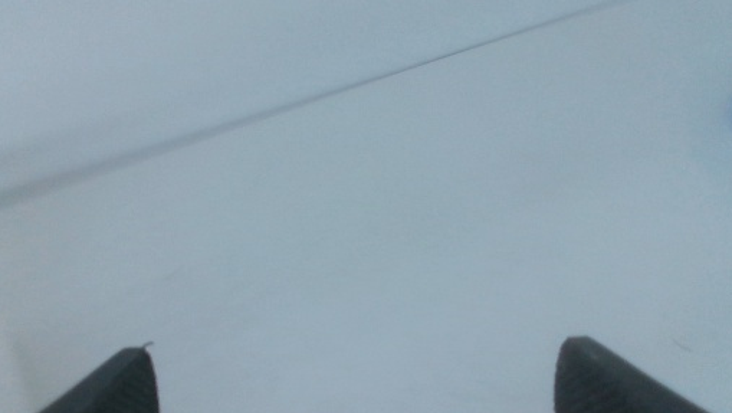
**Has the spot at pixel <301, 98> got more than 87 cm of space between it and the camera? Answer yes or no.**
No

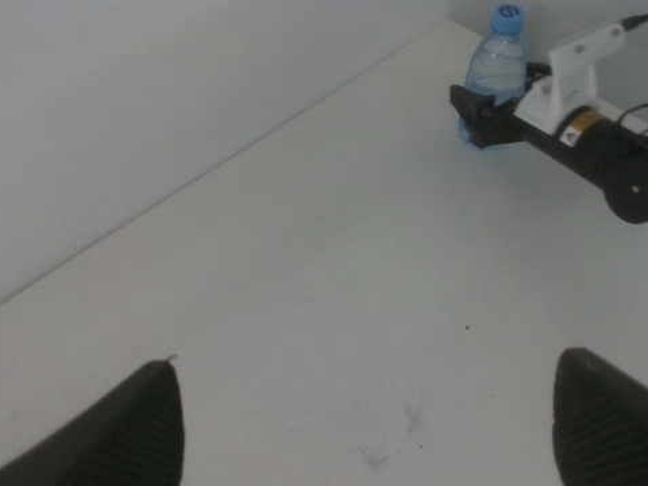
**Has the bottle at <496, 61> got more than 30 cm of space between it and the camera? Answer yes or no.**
Yes

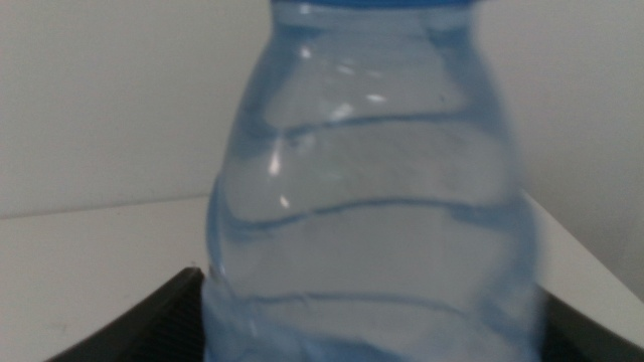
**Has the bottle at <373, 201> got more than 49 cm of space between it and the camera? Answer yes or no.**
No

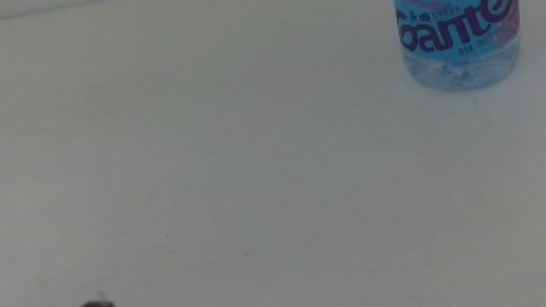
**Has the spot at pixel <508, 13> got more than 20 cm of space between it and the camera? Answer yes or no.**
Yes

